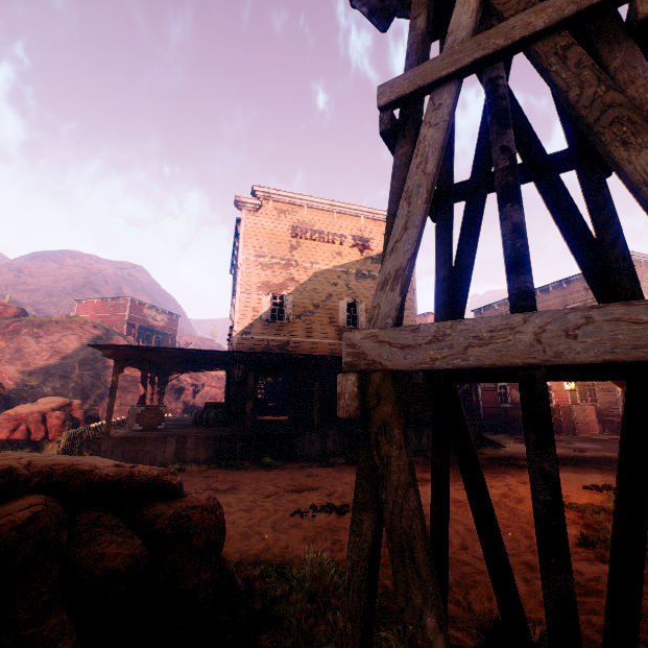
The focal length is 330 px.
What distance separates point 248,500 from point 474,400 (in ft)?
36.0

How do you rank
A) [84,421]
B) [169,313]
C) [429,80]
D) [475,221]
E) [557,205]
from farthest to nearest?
[169,313], [84,421], [475,221], [557,205], [429,80]

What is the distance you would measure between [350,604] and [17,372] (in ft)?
92.9

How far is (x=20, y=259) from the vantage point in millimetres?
79111

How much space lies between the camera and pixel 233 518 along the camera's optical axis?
6.09m

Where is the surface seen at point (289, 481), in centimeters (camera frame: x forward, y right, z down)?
(880, -90, 415)

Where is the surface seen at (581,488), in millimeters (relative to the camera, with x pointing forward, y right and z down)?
(8270, 6431, 4108)

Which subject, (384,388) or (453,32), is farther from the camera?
(453,32)

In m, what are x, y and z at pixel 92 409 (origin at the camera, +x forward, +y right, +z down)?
(17.93, -12.34, 4.56)

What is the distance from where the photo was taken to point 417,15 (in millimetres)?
1998

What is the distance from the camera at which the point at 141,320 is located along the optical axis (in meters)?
44.2

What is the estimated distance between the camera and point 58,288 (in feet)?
231

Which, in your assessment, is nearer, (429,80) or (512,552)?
(429,80)

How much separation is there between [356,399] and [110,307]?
1955 inches

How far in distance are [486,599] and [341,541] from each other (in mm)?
2179

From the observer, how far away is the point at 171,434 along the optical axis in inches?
426

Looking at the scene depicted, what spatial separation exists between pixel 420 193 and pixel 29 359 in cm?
2940

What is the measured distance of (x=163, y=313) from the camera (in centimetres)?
4842

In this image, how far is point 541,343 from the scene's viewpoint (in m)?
1.11

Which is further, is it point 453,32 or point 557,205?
point 557,205

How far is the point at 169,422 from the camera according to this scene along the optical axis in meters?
16.2

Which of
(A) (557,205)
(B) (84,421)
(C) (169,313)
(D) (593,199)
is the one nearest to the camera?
(D) (593,199)

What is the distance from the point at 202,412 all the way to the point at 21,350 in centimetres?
1813
